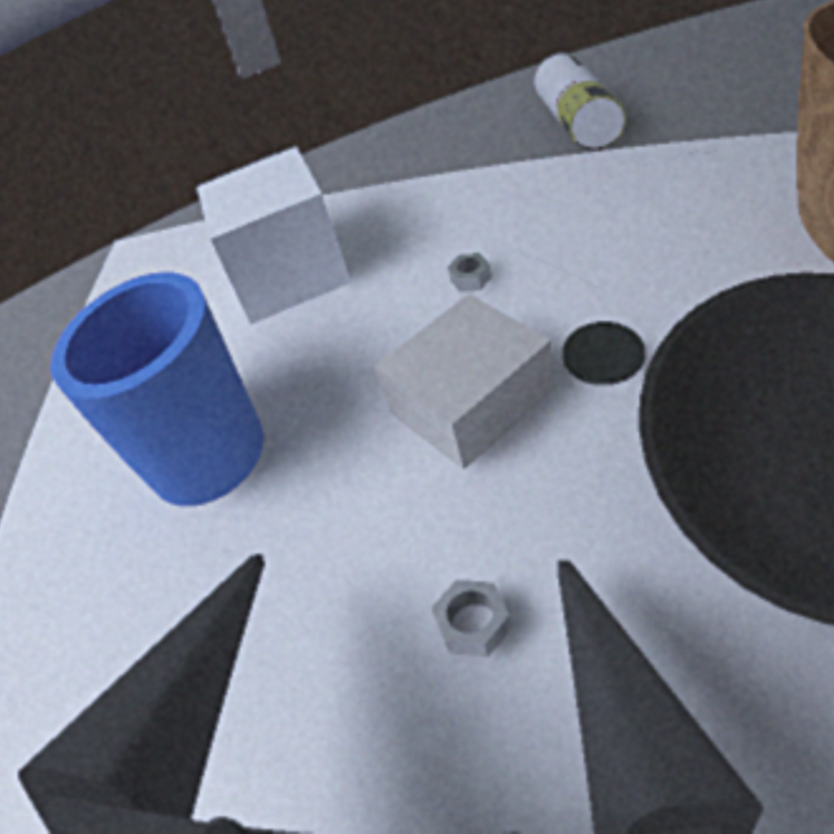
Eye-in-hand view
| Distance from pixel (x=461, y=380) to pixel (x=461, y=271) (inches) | 2.8 |
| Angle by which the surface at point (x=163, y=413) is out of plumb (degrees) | 3 |
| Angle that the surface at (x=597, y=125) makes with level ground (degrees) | 90 |
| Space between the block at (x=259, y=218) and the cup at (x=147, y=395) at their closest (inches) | 1.3 |
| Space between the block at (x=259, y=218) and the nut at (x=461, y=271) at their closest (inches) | 1.5 |
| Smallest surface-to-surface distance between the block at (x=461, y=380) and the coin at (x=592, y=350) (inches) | 0.3 |
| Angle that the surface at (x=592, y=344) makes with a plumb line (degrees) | 90 |
